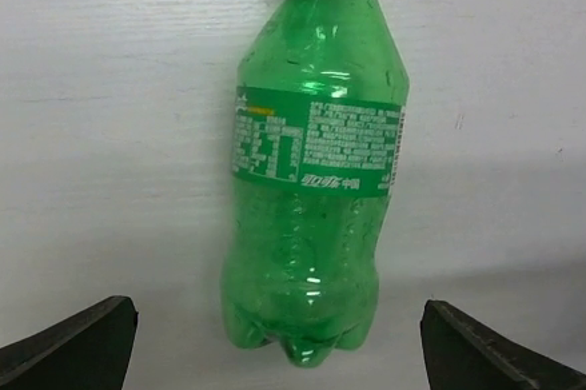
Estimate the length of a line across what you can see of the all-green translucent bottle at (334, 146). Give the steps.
True size: about 5.7 cm
Endpoints: (233, 137), (397, 152)
Apparent size = sqrt((397 - 233)^2 + (152 - 137)^2) = 165 px
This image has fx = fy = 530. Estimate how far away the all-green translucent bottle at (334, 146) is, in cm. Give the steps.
Depth = focal length * true size / apparent size = 530 * 5.7 / 165 = 18.3 cm
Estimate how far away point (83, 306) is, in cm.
22.7
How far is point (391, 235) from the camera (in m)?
0.241
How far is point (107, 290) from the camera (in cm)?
22.7
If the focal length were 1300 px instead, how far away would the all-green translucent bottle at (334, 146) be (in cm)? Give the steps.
Depth = focal length * true size / apparent size = 1300 * 5.7 / 165 = 44.9 cm
